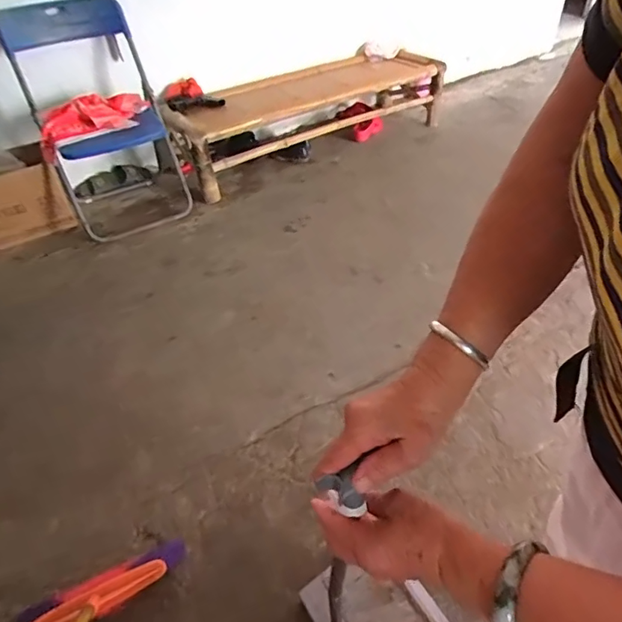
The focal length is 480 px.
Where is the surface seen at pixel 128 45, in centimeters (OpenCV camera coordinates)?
(-60.5, -88.0, 158.4)

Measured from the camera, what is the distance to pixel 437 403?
1.220 ft

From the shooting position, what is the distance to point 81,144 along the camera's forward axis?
4.822ft

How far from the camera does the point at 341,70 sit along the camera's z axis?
2297 mm

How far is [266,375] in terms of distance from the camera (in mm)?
1401

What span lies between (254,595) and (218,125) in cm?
166.5

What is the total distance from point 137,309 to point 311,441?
0.69m

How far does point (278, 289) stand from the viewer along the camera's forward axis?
167.4cm

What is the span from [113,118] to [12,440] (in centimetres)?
103.4

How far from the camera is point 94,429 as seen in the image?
3.954 ft

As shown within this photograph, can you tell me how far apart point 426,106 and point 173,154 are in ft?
4.48

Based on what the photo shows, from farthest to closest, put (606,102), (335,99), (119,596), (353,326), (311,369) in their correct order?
(335,99), (353,326), (311,369), (119,596), (606,102)

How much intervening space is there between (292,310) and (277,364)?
0.803ft

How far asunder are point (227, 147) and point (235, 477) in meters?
1.40

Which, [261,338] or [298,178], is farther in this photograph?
[298,178]

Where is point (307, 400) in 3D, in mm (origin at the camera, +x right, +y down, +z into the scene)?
(-11, 254, 1349)

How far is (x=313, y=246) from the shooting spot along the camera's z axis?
6.181 feet

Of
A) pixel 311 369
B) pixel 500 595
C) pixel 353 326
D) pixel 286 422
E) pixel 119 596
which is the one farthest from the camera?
pixel 353 326

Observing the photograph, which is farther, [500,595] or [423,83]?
[423,83]

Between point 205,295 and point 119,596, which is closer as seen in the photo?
point 119,596

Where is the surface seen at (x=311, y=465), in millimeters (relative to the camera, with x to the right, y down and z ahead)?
(1, 389, 1205)

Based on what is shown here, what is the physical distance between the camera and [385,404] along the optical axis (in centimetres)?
37.5

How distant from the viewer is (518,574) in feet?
0.99
